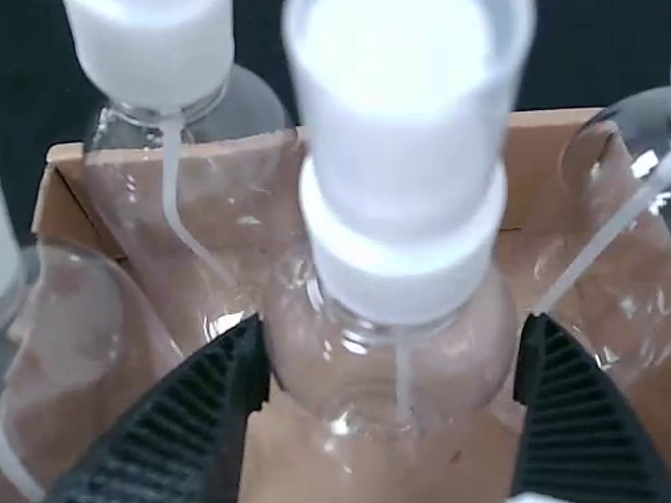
**Question:** Which would the camera see as farther away: pixel [511, 231] or pixel [401, 486]?
**Answer:** pixel [511, 231]

**Question:** Give me the depth of pixel [501, 495]. [cm] Just the number.
**Answer:** 16.4

**Question:** Compute the norm of the vector from pixel [125, 206] to pixel [174, 72]. [cm] Just the number.
**Answer:** 3.2

**Question:** Tell which is farther away: pixel [275, 471] or pixel [163, 113].
**Answer:** pixel [275, 471]

**Question:** Determine whether pixel [125, 206] or pixel [174, 72] is closer to the camera.
**Answer:** pixel [174, 72]

